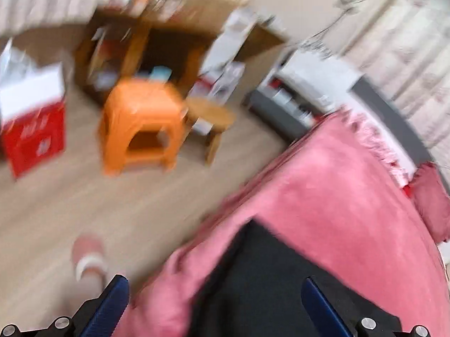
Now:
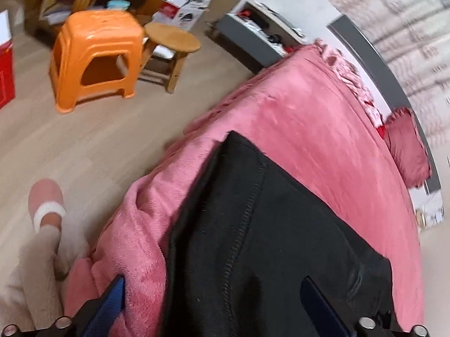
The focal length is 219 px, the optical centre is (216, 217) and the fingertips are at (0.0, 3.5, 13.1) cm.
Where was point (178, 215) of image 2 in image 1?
[207, 280]
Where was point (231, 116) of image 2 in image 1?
[255, 200]
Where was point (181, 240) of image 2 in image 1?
[208, 297]
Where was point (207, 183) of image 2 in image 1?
[232, 257]
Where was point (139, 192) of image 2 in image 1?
[179, 262]
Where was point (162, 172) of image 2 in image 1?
[198, 248]
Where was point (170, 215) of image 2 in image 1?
[200, 279]
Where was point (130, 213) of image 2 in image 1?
[168, 276]
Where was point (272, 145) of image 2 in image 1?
[288, 224]
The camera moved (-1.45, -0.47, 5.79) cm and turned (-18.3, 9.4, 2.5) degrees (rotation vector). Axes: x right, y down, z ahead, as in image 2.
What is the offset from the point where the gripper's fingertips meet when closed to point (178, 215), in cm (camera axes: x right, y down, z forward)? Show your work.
In image 1: (207, 280)
Lens distortion: small
With the camera's turn undone = (207, 280) rotated by (18.3, -9.4, -2.5) degrees = (172, 210)
Shift in x = 172 - 178 = -6 px, too small to triangulate
Depth by eye ~ 15.4 cm
Right of the camera = (x - centre x) * depth / focal length = (178 - 216) * 15.4 / 219 = -2.7 cm
Down from the camera = (y - centre y) * depth / focal length = (215 - 217) * 15.4 / 219 = -0.1 cm
From the fingertips = (right, down, depth) - fingertips = (-2.7, -0.1, 15.4) - (0.0, 3.5, 13.1) = (-2.7, -3.6, 2.3) cm
Between the fingers? no
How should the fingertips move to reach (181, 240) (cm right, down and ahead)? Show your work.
In image 1: (208, 297)
Lens distortion: too large to triangulate
Depth by eye ~ 13.6 cm
Right of the camera = (x - centre x) * depth / focal length = (181 - 216) * 13.6 / 219 = -2.2 cm
Down from the camera = (y - centre y) * depth / focal length = (240 - 217) * 13.6 / 219 = 1.4 cm
From the fingertips = (right, down, depth) - fingertips = (-2.2, 1.4, 13.6) - (0.0, 3.5, 13.1) = (-2.2, -2.1, 0.5) cm
Between the fingers? maybe
